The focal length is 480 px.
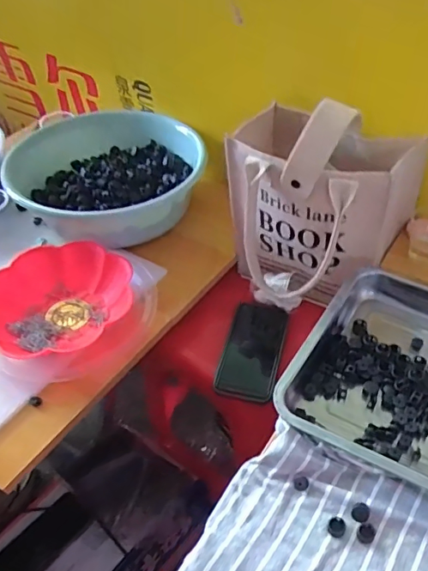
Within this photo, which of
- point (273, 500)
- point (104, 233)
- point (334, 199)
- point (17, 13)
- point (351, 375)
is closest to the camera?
point (273, 500)

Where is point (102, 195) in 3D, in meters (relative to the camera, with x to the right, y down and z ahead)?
(-0.160, -0.125, 0.769)

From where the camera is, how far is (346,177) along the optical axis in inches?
22.17

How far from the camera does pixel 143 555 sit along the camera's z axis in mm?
761

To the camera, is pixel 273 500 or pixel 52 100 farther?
pixel 52 100

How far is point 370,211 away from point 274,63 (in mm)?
364

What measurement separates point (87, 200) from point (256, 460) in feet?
1.573

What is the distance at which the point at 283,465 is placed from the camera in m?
0.451

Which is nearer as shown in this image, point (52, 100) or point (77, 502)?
point (77, 502)

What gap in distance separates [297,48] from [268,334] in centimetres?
45.0

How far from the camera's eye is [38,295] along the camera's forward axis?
69.6cm

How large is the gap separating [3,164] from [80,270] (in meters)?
0.225

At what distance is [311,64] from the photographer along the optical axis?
0.792 m

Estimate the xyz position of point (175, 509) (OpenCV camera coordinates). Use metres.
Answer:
(-0.069, 0.394, 0.803)

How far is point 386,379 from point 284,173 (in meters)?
0.269

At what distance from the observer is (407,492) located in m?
0.424

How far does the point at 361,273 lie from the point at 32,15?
0.837m

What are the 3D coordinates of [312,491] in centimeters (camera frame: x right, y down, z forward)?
(9.6, 20.1, 43.6)

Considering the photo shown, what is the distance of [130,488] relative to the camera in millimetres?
787

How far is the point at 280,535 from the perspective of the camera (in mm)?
411

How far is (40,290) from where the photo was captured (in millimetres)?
702

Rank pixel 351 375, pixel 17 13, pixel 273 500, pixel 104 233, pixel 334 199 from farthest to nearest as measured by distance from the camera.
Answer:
pixel 17 13 > pixel 104 233 > pixel 334 199 > pixel 351 375 > pixel 273 500

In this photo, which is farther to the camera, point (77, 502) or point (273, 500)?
point (77, 502)
